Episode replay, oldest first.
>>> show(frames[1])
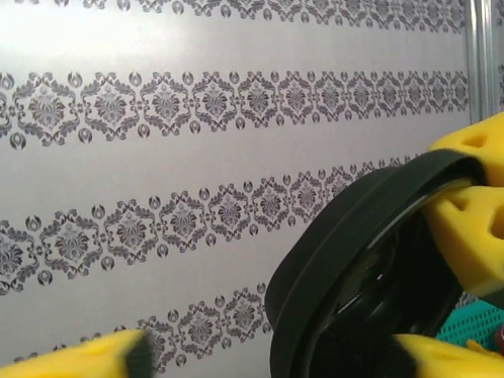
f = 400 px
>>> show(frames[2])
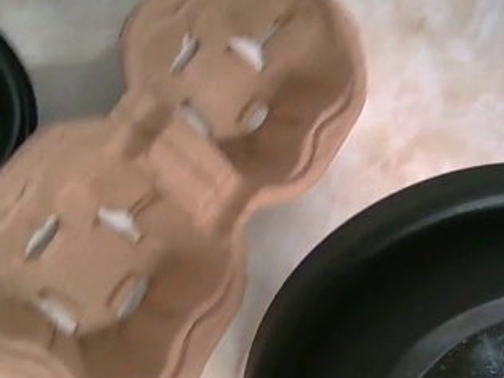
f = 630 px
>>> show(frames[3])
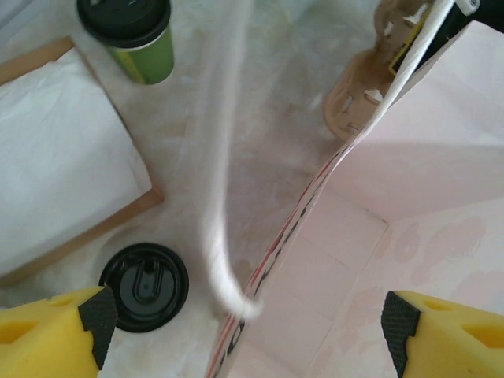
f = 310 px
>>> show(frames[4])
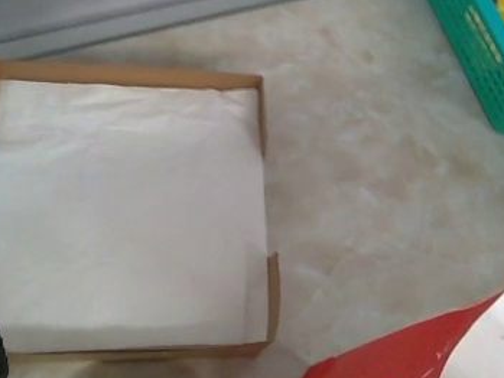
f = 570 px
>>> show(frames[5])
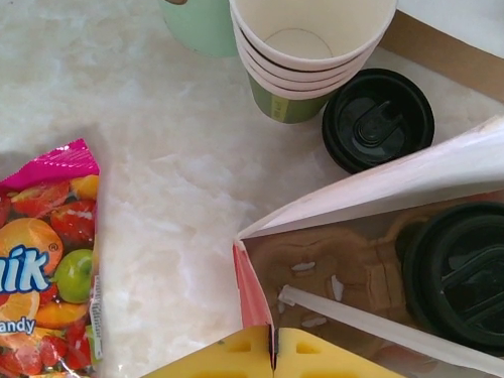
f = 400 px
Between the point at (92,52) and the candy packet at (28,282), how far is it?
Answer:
204 mm
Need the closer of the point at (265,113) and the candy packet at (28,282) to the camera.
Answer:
the candy packet at (28,282)
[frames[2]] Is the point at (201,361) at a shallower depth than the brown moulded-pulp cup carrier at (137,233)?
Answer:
yes
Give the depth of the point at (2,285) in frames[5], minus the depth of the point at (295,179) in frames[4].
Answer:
-197 mm
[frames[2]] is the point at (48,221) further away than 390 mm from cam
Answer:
no
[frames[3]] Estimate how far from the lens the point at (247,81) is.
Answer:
407 mm
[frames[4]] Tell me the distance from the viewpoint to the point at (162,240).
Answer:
412 mm
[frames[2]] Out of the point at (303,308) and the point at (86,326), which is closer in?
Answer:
the point at (303,308)
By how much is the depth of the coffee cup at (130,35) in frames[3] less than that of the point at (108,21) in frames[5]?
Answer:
80 mm
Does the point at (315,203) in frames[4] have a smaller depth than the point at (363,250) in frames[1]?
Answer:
no
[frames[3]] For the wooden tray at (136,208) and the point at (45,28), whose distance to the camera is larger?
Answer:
the point at (45,28)
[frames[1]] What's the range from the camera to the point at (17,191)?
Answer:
387 mm
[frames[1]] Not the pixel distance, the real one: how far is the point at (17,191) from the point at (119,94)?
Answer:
139 mm
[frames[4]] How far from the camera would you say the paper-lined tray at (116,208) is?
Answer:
416 mm
